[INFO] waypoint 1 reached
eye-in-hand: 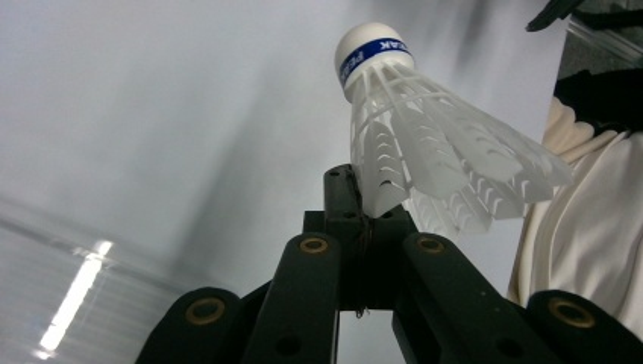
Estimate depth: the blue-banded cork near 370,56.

11.3 centimeters

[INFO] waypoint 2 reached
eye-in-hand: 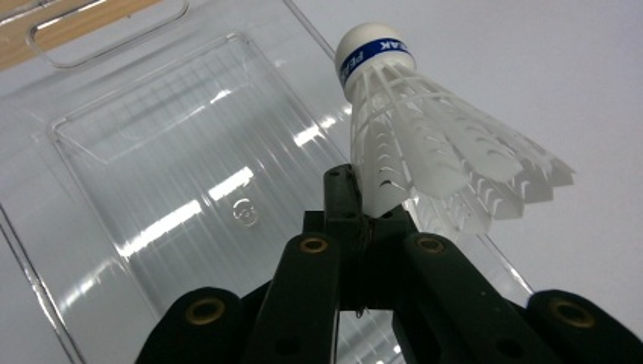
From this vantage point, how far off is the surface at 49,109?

22.1 centimeters

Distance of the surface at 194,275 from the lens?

20.1 centimeters

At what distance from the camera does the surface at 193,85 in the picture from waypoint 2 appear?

23.7 centimeters

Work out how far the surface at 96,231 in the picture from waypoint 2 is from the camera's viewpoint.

20.3 centimeters

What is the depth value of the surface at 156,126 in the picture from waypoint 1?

23.6 centimeters

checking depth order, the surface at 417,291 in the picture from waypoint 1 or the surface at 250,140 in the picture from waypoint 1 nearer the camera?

The surface at 417,291 in the picture from waypoint 1

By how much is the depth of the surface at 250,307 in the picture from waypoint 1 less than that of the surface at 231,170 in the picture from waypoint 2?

15.7 centimeters

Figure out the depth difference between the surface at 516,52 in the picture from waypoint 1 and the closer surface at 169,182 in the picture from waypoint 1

8.0 centimeters

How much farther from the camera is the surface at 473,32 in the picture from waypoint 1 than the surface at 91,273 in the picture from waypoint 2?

11.0 centimeters

